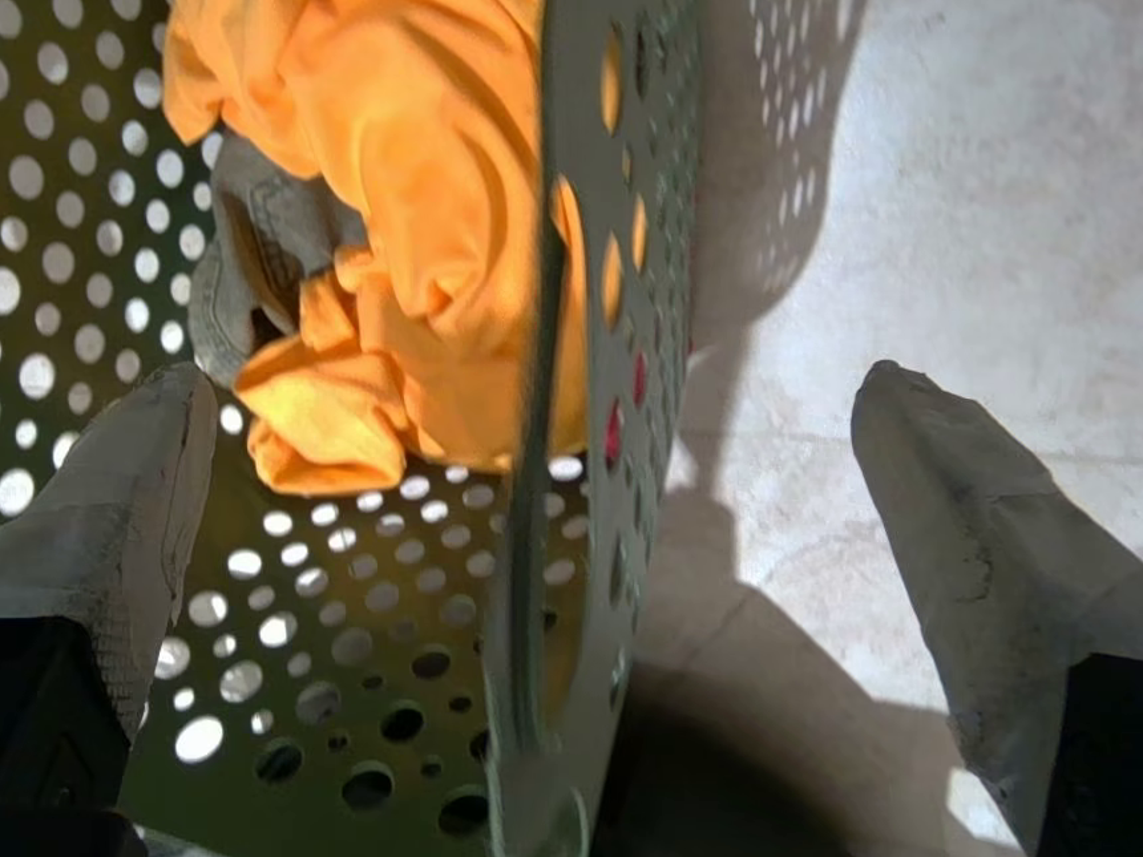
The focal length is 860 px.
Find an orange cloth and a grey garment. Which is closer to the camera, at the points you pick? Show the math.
Orange cloth: at (352, 51), depth ≈ 32.4 cm
Grey garment: at (282, 217), depth ≈ 42.3 cm
Compare the depths: 32.4 < 42.3
Answer: orange cloth
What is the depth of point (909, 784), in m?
0.604
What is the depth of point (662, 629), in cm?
61.8
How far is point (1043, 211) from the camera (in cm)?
39.6
